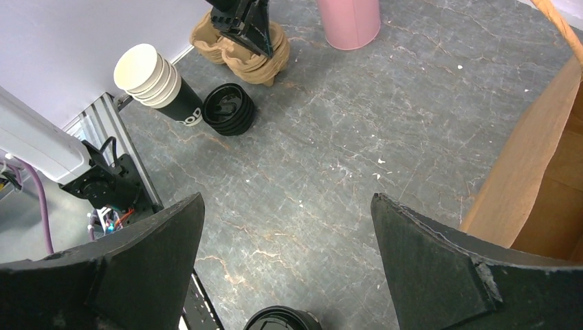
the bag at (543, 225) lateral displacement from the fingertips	right: 323 millimeters
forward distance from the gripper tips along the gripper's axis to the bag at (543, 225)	96 millimeters
